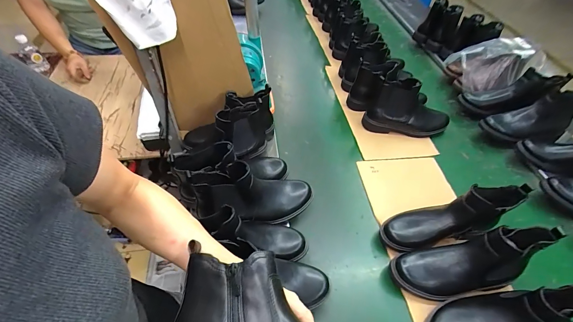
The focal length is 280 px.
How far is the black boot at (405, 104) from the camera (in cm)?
87.0
